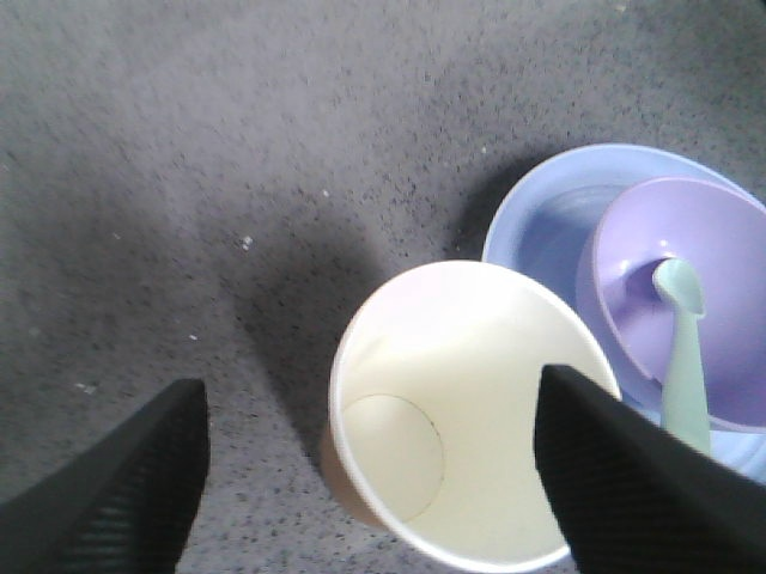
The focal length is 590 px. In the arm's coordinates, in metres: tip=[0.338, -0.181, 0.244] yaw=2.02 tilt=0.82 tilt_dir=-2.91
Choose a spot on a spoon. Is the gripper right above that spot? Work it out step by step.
Spoon: at (674, 278)
Going straight down, the gripper lands at: (331, 435)
Offset right in the picture ≈ 0.219 m
Offset up in the picture ≈ 0.109 m
Picture right, in the arm's axes = (cos(yaw), sin(yaw)) = (cos(2.02), sin(2.02)) = (-0.434, 0.901)
Picture up, in the arm's axes = (-sin(yaw), cos(yaw)) = (-0.901, -0.434)
Move = offset right · picture right + offset up · picture up = 0.219 · (-0.434, 0.901) + 0.109 · (-0.901, -0.434) = (-0.193, 0.150) m
Target = tip + move = (0.338, -0.181) + (-0.193, 0.150) = (0.145, -0.031) m
Distance to move = √((-0.193)² + 0.150²) = 0.244 m
Lined up (within 0.02 m)? 0.244 ≥ 0.02, so no
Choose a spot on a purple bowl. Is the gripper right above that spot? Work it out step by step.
Purple bowl: at (700, 221)
Going straight down, the gripper lands at: (331, 435)
Offset right in the picture ≈ 0.220 m
Offset up in the picture ≈ 0.132 m
Picture right, in the arm's axes = (cos(yaw), sin(yaw)) = (cos(2.02), sin(2.02)) = (-0.434, 0.901)
Picture up, in the arm's axes = (-sin(yaw), cos(yaw)) = (-0.901, -0.434)
Move = offset right · picture right + offset up · picture up = 0.220 · (-0.434, 0.901) + 0.132 · (-0.901, -0.434) = (-0.214, 0.141) m
Target = tip + move = (0.338, -0.181) + (-0.214, 0.141) = (0.124, -0.040) m
Distance to move = √((-0.214)² + 0.141²) = 0.256 m
Lined up (within 0.02 m)? 0.256 ≥ 0.02, so no
